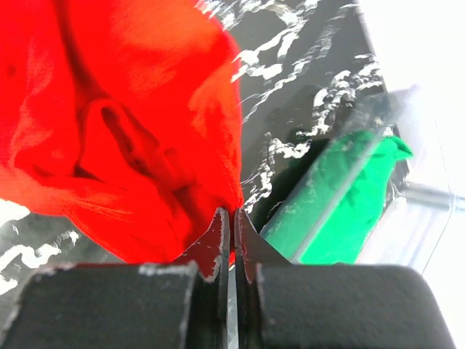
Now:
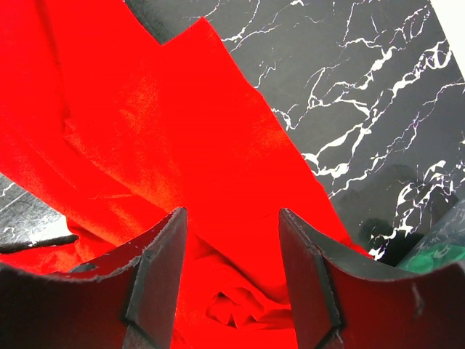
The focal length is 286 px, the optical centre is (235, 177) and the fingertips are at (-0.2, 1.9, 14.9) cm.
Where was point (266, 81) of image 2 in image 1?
out of view
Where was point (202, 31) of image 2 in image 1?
out of view
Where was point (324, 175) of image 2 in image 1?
[256, 76]
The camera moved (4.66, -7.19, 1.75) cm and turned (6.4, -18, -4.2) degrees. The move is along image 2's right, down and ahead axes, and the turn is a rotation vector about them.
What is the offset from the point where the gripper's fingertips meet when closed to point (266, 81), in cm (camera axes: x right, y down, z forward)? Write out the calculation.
Match in image 1: out of view, so can't triangulate
Depth by eye: about 25.1 cm
Right of the camera = (x - centre x) * depth / focal length = (266 - 235) * 25.1 / 286 = 2.7 cm
Down from the camera = (y - centre y) * depth / focal length = (81 - 177) * 25.1 / 286 = -8.4 cm
From the fingertips = (right, down, depth) - fingertips = (2.7, -8.4, 25.1) - (-0.2, 1.9, 14.9) = (2.9, -10.3, 10.2) cm
Between the fingers? no
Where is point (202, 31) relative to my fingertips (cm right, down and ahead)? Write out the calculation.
Match in image 1: out of view, so can't triangulate
Depth by eye: about 22.9 cm
Right of the camera = (x - centre x) * depth / focal length = (202 - 235) * 22.9 / 286 = -2.6 cm
Down from the camera = (y - centre y) * depth / focal length = (31 - 177) * 22.9 / 286 = -11.7 cm
From the fingertips = (right, down, depth) - fingertips = (-2.6, -11.7, 22.9) - (-0.2, 1.9, 14.9) = (-2.4, -13.6, 8.0) cm
Between the fingers? no
